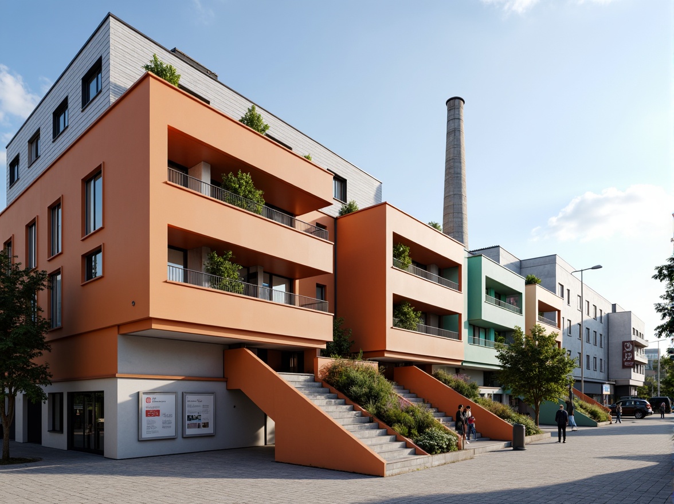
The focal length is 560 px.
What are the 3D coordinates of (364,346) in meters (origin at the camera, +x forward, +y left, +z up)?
(26.84, -1.34, -4.59)

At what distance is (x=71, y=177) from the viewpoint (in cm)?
2245

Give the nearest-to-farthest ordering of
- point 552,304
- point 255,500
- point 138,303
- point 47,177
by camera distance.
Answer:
point 255,500, point 138,303, point 47,177, point 552,304

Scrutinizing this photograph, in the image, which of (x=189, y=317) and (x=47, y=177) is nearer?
(x=189, y=317)

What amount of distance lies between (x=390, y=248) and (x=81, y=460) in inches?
627

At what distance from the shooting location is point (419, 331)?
29406 millimetres

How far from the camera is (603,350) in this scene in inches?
2761

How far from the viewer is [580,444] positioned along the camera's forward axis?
81.9 feet

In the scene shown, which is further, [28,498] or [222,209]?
[222,209]

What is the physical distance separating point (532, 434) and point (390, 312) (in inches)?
346

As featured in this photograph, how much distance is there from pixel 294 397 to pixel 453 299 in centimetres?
1733

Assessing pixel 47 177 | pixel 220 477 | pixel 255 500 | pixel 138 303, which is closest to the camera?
pixel 255 500

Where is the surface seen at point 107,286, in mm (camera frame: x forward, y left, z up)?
(19375, 8009, -1190)

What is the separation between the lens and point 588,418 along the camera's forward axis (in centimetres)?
4019

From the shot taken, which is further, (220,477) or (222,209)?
(222,209)

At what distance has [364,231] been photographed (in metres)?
28.1

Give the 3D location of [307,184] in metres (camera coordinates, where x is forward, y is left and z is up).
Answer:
(24.23, 1.29, 2.94)

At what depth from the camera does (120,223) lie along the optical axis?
747 inches

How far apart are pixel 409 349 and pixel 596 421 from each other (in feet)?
69.0

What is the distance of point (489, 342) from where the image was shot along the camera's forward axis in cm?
3812

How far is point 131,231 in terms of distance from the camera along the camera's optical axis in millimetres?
18281

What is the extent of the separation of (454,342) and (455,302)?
2469 millimetres

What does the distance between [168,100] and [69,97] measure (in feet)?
30.8
